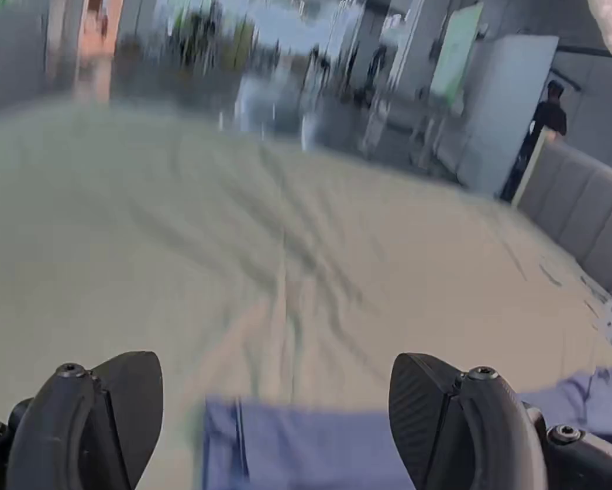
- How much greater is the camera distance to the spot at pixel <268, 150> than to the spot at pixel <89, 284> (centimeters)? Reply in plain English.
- About 63.7 centimetres further away.
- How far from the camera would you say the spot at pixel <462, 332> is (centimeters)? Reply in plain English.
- The spot at pixel <462, 332> sits about 51.2 centimetres away.
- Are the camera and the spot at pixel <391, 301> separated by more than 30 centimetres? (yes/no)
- yes
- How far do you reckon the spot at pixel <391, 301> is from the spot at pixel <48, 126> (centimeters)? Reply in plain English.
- 96.3 centimetres or so.
